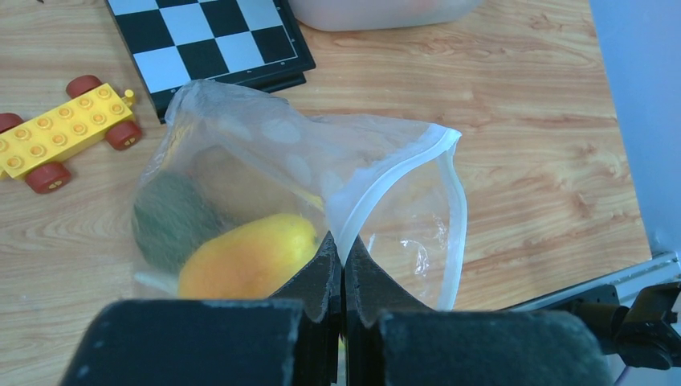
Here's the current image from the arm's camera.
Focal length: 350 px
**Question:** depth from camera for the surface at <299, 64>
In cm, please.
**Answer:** Looks like 34.9 cm.

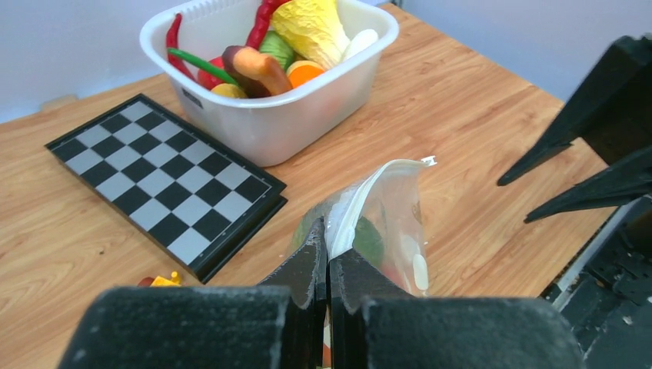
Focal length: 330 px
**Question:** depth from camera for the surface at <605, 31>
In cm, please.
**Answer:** Looks like 62.2 cm.

